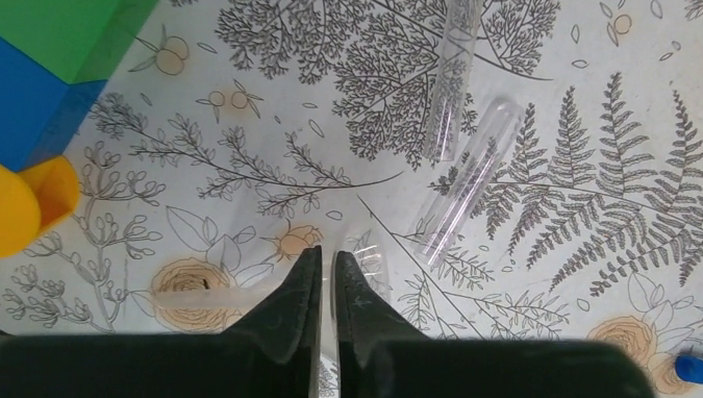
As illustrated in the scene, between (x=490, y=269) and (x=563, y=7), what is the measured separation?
11.5 cm

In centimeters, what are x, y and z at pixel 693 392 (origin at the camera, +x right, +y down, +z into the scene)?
(18.5, 10.5, 24.6)

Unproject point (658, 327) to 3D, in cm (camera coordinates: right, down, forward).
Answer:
(15.7, 6.6, 23.1)

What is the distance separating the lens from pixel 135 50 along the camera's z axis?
170mm

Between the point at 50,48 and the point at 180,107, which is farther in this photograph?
the point at 180,107

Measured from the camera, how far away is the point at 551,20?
0.180 metres

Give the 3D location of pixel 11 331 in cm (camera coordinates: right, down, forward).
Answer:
(-15.9, 6.2, 20.1)

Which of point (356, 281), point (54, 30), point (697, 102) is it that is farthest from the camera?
point (697, 102)

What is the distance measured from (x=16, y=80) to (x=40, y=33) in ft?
0.058

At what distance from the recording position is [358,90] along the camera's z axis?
0.596ft

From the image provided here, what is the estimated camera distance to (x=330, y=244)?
0.660ft

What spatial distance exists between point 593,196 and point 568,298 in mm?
52

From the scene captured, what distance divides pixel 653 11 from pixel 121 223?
0.777 feet

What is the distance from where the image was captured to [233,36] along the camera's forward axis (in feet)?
0.563

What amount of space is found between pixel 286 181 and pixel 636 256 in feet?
0.557

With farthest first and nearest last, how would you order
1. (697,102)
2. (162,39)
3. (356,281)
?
(697,102) > (162,39) > (356,281)

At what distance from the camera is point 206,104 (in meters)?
0.178

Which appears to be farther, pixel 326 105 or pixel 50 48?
pixel 326 105

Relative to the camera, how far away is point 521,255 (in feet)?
0.694

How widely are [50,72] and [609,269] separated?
0.808 ft

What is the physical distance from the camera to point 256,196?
19.2 centimetres

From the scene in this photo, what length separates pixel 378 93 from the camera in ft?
0.600

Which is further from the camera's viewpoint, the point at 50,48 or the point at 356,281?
the point at 50,48
